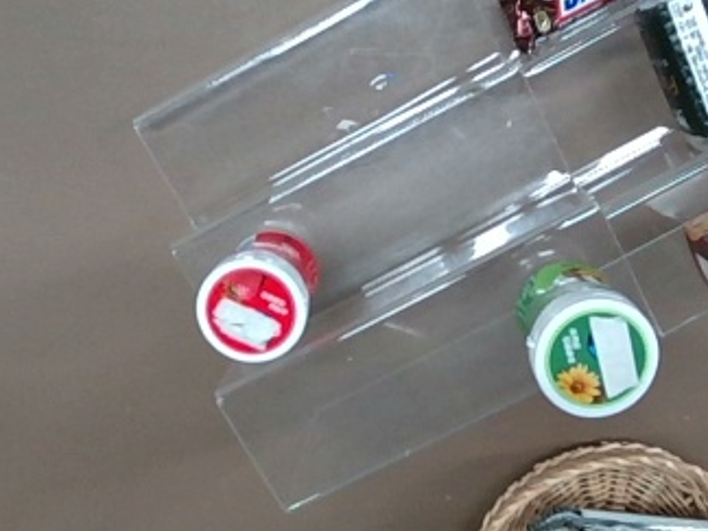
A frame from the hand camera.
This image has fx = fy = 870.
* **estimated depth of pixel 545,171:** 21.9 inches.
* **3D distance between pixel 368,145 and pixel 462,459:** 9.0 inches.
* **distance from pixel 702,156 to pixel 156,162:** 13.3 inches.
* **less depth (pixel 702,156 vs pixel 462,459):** Pixel 702,156.
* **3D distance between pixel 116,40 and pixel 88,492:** 12.3 inches.
